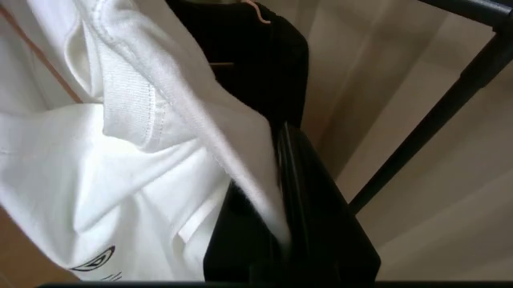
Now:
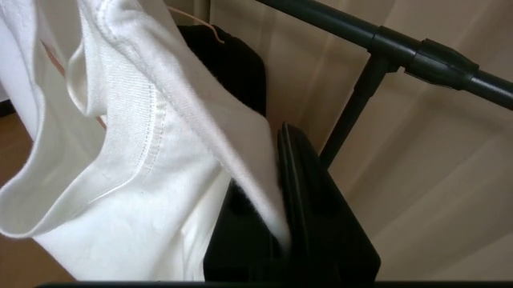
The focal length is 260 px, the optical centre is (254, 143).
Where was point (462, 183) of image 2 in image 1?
out of view
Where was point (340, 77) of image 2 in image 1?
[394, 57]
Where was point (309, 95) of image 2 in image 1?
[353, 78]
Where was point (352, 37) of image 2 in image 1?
[475, 12]
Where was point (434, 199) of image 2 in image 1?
[495, 187]
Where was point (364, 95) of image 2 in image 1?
[474, 84]
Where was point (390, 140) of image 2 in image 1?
[449, 125]
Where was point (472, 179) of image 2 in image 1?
out of view
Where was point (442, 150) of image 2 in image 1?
out of view
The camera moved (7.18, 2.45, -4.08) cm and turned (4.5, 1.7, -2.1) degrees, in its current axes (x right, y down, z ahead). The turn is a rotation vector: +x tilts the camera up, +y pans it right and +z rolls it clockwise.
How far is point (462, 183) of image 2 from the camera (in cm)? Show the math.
In image 1: out of view, so can't triangulate
Estimated depth ~ 48.9 cm
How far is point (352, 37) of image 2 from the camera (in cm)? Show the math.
In image 1: (475, 12)
Lens distortion: small
With the camera's turn undone = (475, 12) rotated by (-4.5, -1.7, 2.1) degrees = (459, 47)
Shift in x = 459 - 352 = 107 px
Pixels from centre = 459 - 254 = 205 px
Depth = (focal length * move right - pixels from centre * move ahead) / shift = (260 * 7.18 - 205 * (-4.08)) / 107 = (1866.8 - (-836.4)) / 107 = 2703.2 / 107 = 25.3 cm
